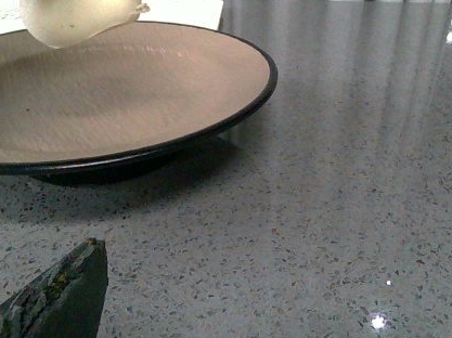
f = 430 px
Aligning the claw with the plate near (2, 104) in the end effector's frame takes 16 centimeters left and 4 centimeters down.
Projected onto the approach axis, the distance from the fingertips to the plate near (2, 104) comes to 18 centimeters.
